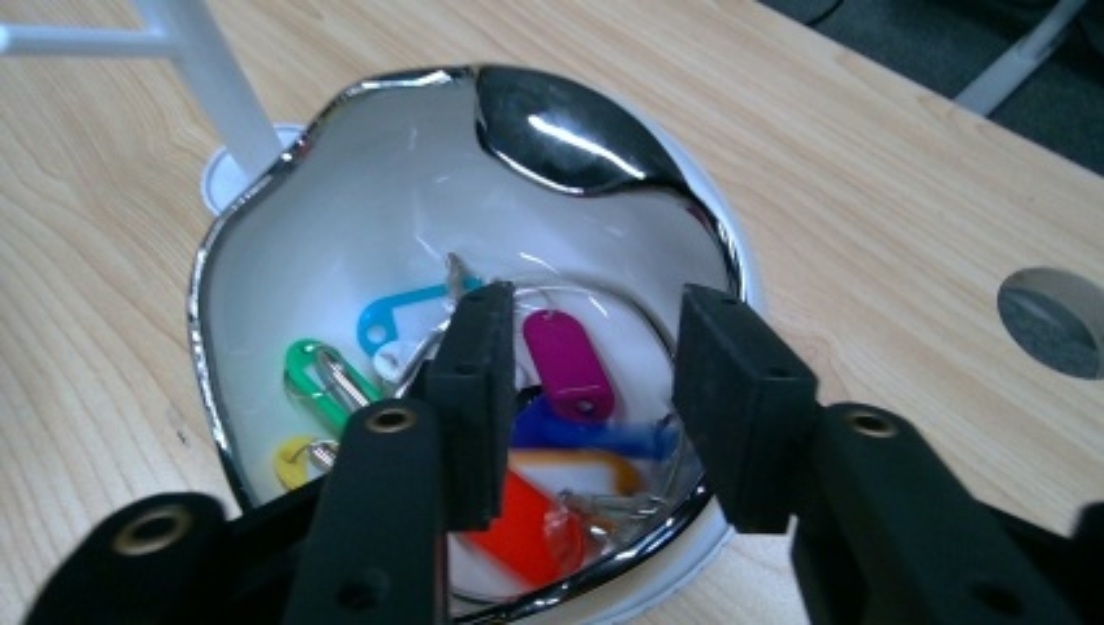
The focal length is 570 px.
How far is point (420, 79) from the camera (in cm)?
13.4
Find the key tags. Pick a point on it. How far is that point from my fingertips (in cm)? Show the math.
Where the fingertips would meet: at (595, 345), depth: about 11.2 cm
Key tags: at (566, 365), depth: about 17.1 cm
Ahead = object depth - fingertip depth = 17.1 - 11.2 = 5.9 cm
Right of the fingertips: about -0.4 cm
Down from the fingertips: about 1.0 cm
Straight-line distance = sqrt(ahead^2 + right^2 + down^2) = sqrt(5.9^2 + (-0.4)^2 + 1.0^2) = 6.0 cm
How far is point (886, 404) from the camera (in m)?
0.20
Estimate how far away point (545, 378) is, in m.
0.17
